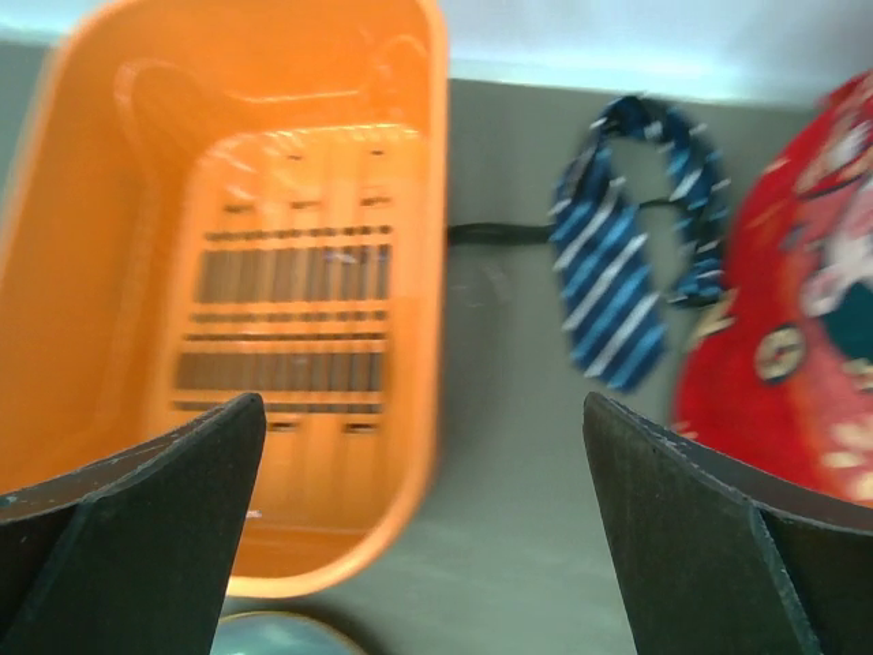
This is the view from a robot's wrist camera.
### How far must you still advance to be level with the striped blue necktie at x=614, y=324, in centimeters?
19.2 centimeters forward.

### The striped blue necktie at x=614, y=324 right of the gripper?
yep

